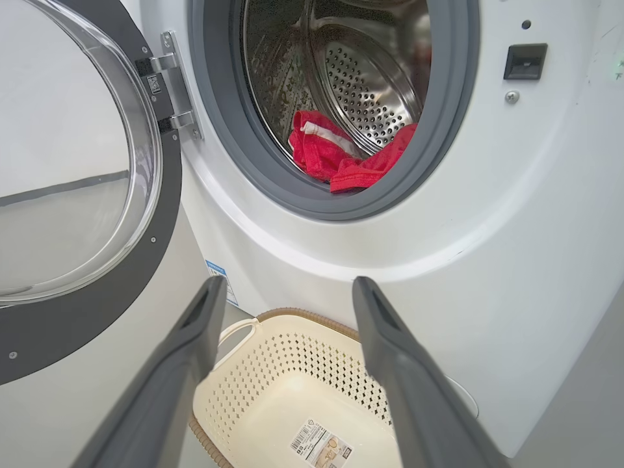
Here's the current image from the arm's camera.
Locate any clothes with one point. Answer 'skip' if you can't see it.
331,160
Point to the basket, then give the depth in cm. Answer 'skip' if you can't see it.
279,363, 53.7 centimetres
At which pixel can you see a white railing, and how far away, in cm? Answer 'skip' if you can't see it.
skip
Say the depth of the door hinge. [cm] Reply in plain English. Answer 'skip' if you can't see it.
About 42.5 centimetres from the camera.
